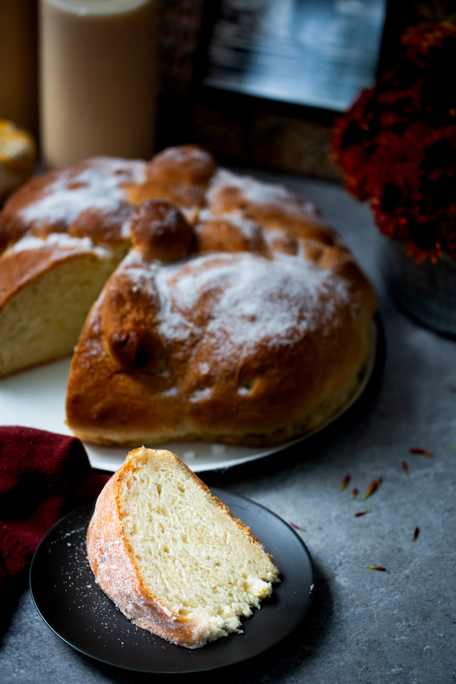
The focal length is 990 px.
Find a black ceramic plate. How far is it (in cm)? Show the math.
Location: (141, 647)
Endpoints: (36, 602), (311, 594)
Size in the image = √((311 − 36)² + (602 − 594)²) = 275 px
Physical size ≈ 15.4 cm
Depth = focal length × physical size ÷ size in the image = 990 × 15.4 ÷ 275 = 55.4 cm
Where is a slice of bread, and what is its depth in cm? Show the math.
Location: (174, 552)
Endpoints: (113, 475), (240, 630)
Size in the image = √((240 − 113)² + (630 − 475)²) = 200 px
Physical size ≈ 11.2 cm
Depth = focal length × physical size ÷ size in the image = 990 × 11.2 ÷ 200 = 55.4 cm
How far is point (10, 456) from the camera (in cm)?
63.9
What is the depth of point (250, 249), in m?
0.77
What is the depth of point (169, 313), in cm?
71.4
